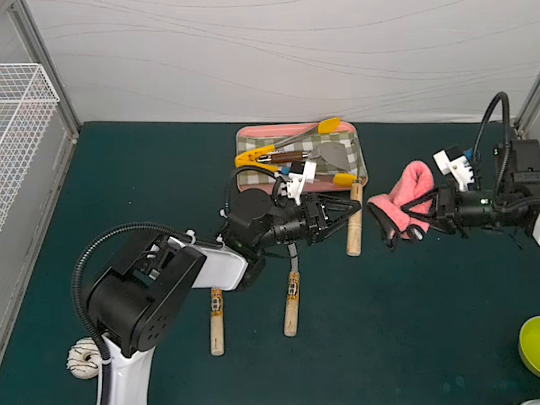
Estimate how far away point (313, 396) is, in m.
0.817
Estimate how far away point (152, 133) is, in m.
1.225
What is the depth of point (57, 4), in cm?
99.3
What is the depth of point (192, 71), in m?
1.139
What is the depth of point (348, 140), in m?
1.203
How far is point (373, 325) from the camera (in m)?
0.898
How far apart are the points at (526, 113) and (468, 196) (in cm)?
63.4
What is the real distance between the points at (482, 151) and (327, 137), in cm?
47.2
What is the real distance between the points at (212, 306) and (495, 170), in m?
0.558
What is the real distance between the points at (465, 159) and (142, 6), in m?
0.727
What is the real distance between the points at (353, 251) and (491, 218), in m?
0.222
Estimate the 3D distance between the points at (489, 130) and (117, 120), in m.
0.981
